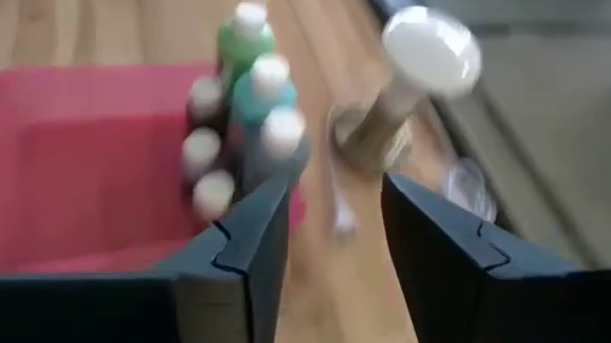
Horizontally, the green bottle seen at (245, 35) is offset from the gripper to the left.
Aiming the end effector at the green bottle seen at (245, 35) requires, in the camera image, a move up.
